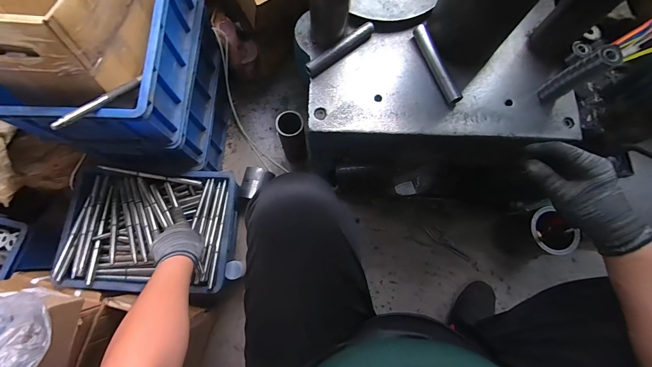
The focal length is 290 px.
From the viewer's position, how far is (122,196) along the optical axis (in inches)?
30.35

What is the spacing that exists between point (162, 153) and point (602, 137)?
955 mm

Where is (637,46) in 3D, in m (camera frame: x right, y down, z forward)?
(0.541, -0.238, 0.510)

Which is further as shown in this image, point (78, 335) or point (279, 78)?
point (279, 78)

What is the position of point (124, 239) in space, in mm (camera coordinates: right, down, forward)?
(-498, 139, 724)

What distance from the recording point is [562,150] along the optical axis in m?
0.390

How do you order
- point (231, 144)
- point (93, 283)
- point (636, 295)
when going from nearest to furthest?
point (636, 295)
point (93, 283)
point (231, 144)

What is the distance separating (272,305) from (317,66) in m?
0.379

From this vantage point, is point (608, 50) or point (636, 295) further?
point (608, 50)

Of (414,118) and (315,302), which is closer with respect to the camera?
(315,302)

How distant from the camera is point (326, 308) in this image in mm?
416

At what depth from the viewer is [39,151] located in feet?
2.284

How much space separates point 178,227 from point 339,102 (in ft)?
1.456

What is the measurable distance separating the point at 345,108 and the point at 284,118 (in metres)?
0.291

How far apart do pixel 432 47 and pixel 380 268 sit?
0.613m

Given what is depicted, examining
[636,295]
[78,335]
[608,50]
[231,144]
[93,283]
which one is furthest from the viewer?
[231,144]

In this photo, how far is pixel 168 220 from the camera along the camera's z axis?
0.722 metres

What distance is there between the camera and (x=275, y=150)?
949 mm

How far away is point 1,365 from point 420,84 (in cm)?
70.6

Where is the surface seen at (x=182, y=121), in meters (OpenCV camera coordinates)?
(-0.323, -0.140, 0.660)

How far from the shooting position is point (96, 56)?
48.5 cm

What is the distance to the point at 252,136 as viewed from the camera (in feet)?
3.138

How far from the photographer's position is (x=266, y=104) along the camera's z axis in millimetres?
999
